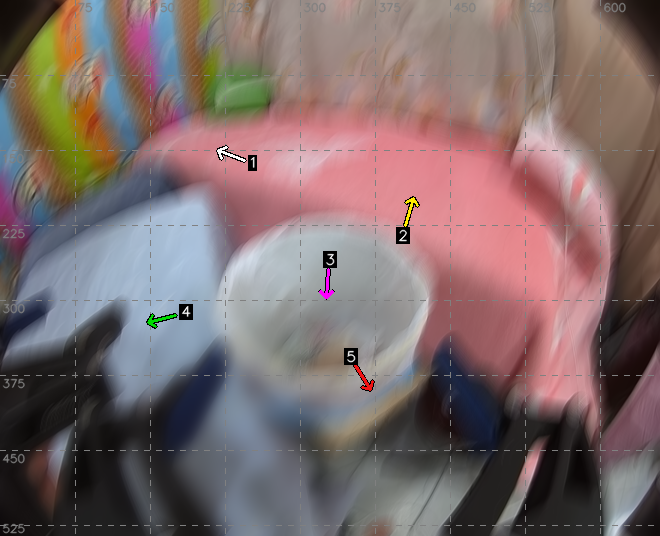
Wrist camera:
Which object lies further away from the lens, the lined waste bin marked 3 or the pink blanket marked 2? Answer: lined waste bin
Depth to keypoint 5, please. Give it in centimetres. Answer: 23.9
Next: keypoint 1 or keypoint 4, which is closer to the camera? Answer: keypoint 4
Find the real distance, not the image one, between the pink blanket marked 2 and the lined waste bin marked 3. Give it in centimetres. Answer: 23.1
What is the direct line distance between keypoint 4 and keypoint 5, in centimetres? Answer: 27.6
